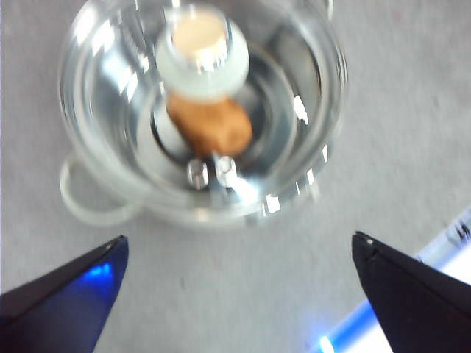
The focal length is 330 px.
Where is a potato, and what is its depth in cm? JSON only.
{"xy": [209, 126], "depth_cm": 31.4}
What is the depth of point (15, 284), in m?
0.388
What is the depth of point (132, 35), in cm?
32.1
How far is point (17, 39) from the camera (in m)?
0.450
